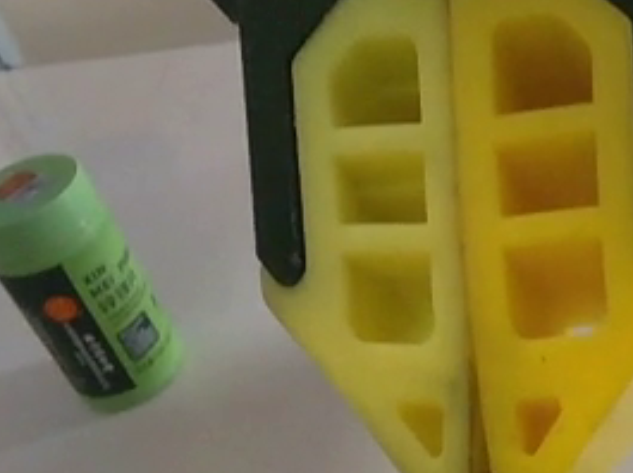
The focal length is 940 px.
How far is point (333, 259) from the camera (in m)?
0.106
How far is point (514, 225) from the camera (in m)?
0.100
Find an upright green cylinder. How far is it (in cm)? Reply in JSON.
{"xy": [80, 280], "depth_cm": 37.4}
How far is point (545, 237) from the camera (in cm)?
9.9
